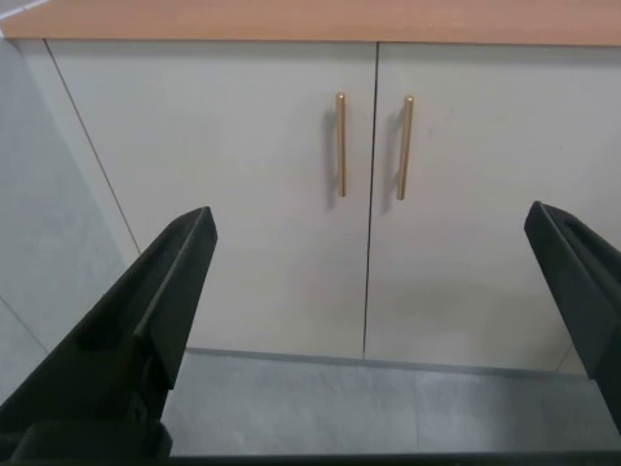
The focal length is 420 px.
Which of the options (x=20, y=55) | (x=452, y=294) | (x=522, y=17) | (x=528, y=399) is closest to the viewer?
(x=522, y=17)

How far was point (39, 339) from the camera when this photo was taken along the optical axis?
59.0cm

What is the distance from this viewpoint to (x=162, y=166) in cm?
62.2

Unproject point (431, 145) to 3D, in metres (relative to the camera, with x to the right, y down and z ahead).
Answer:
(0.158, -0.114, 0.537)

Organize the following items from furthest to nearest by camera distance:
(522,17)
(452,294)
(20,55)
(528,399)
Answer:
(528,399)
(452,294)
(20,55)
(522,17)

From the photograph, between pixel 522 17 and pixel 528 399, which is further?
pixel 528 399

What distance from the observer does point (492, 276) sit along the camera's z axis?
678 mm

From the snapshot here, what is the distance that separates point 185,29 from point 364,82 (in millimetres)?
211

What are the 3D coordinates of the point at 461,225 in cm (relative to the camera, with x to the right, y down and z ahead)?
(22.8, -1.0, 61.8)

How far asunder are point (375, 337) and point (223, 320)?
0.312m

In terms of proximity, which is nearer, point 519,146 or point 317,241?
point 519,146

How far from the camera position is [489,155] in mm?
534

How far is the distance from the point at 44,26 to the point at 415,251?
575 mm

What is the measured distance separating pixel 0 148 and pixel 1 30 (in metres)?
0.137

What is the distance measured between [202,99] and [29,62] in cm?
22.2

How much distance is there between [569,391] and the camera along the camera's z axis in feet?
2.966

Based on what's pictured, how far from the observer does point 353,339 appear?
2.800ft

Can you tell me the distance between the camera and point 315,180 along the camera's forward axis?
0.601 meters

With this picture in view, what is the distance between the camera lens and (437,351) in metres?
0.842

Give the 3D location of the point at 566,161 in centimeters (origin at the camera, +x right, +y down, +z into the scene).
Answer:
(33.4, -9.4, 52.1)

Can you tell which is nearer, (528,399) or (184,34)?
(184,34)

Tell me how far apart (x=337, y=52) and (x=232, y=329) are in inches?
23.71

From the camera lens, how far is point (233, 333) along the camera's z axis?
0.887 meters
